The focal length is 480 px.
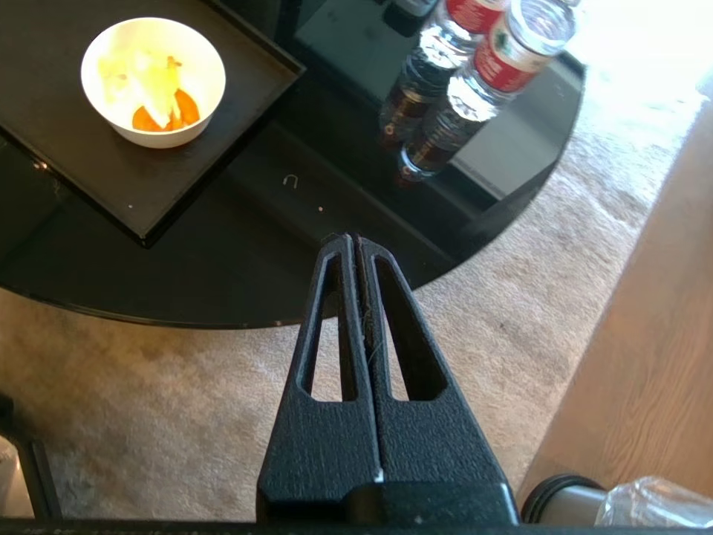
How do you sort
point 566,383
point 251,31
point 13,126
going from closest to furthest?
point 13,126 → point 251,31 → point 566,383

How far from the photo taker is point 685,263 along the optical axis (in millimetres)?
1188

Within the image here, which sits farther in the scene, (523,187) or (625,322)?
(625,322)

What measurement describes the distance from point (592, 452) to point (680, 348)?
0.347 m

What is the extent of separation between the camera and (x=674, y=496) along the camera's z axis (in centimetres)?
75.5

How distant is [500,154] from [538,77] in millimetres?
131

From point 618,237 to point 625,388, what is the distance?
1.124 feet

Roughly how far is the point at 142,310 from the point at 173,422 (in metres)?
0.445

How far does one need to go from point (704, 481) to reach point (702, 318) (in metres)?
0.355

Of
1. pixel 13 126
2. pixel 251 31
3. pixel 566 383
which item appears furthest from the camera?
pixel 566 383

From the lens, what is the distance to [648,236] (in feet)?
3.860

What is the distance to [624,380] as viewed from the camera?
1.047 metres

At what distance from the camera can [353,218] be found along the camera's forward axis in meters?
0.474

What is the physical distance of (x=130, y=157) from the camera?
0.414m

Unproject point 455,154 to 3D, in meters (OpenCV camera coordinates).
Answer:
(0.107, -0.124, 0.533)

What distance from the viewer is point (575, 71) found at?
622mm

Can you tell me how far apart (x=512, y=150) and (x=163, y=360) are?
0.620 m

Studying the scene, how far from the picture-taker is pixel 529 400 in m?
0.964

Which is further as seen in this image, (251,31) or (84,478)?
(84,478)

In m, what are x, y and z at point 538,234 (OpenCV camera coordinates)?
(0.394, -0.072, 1.079)

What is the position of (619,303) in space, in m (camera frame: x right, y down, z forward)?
(0.576, 0.080, 1.098)

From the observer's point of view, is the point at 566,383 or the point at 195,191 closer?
the point at 195,191

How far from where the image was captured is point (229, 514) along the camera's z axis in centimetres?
76.1
